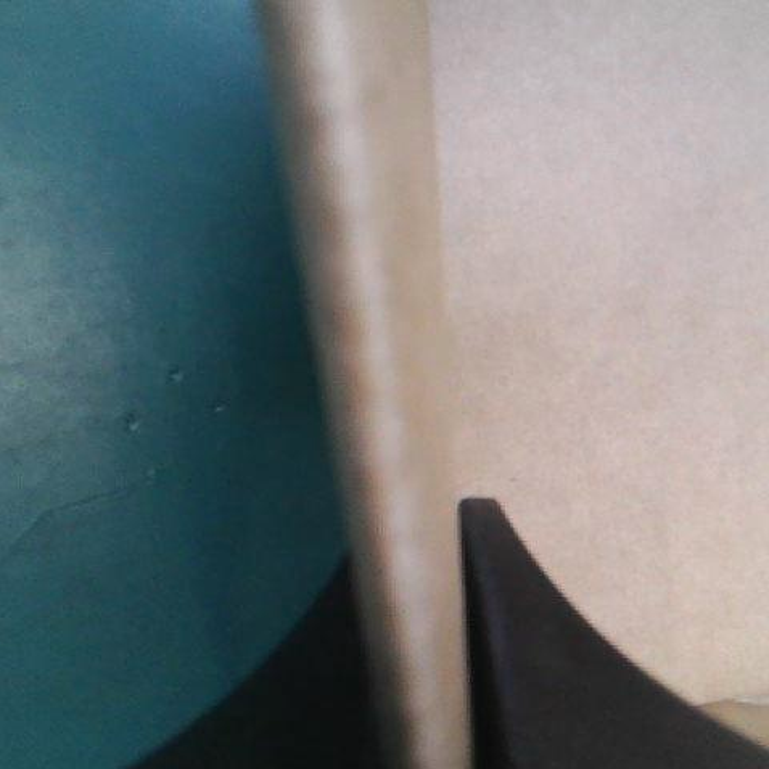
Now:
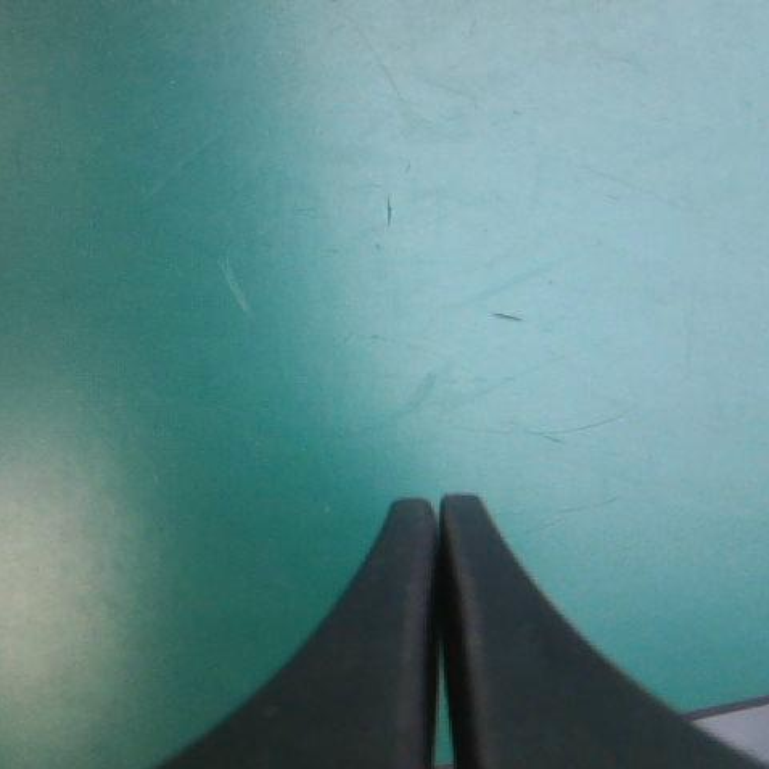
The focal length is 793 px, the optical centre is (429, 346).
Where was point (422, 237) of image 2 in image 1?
out of view
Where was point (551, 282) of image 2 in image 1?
out of view
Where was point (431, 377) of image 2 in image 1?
out of view
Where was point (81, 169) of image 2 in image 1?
out of view
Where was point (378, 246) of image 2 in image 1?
out of view
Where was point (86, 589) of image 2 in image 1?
out of view
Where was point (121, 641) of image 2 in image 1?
out of view
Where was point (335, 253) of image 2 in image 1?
out of view
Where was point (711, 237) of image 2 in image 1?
out of view
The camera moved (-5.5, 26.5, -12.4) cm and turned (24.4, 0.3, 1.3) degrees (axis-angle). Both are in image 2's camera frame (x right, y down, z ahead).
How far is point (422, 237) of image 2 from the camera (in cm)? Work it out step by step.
Same point in image 1: out of view, so can't triangulate
Depth ~ 25.1 cm
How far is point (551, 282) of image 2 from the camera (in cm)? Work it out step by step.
Same point in image 1: out of view, so can't triangulate
Depth ~ 25.5 cm
